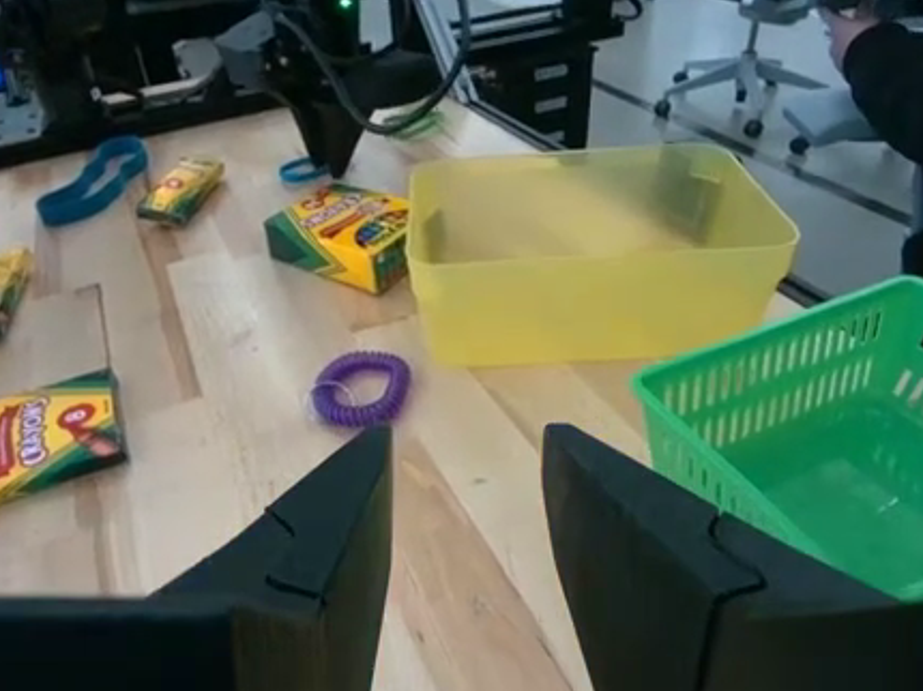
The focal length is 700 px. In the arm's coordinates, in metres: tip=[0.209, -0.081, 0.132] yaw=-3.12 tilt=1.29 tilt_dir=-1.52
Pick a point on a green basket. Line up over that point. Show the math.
Green basket: pixel (876, 428)
Going straight down, the gripper lands: below the picture
Gap right in the picture ≈ 0.189 m
Gap up in the picture ≈ 0.150 m
Picture right, in the arm's axes = (cos(yaw), sin(yaw)) = (cos(-3.12), sin(-3.12)) = (-1.000, -0.022)
Picture up, in the arm's axes = (-sin(yaw), cos(yaw)) = (0.022, -1.000)
Move = gap right × picture right + gap up × picture up = 0.189 × (-1.000, -0.022) + 0.150 × (0.022, -1.000) = (-0.186, -0.154) m
New position = tip + move = (0.209, -0.081) + (-0.186, -0.154) = (0.023, -0.235) m
Length of the move = √((-0.186)² + (-0.154)²) = 0.241 m
Lined up already (within 0.02 m)? 0.241 ≥ 0.02, so no
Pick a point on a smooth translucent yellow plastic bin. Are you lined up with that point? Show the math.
Smooth translucent yellow plastic bin: pixel (546, 271)
Going straight down, the gripper lands: below the picture
Gap right in the picture ≈ 0.045 m
Gap up in the picture ≈ 0.201 m
Picture right, in the arm's axes = (cos(yaw), sin(yaw)) = (cos(-3.12), sin(-3.12)) = (-1.000, -0.022)
Picture up, in the arm's axes = (-sin(yaw), cos(yaw)) = (0.022, -1.000)
Move = gap right × picture right + gap up × picture up = 0.045 × (-1.000, -0.022) + 0.201 × (0.022, -1.000) = (-0.041, -0.202) m
New position = tip + move = (0.209, -0.081) + (-0.041, -0.202) = (0.168, -0.283) m
Length of the move = √((-0.041)² + (-0.202)²) = 0.206 m
Lined up (within 0.02 m)? 0.206 ≥ 0.02, so no
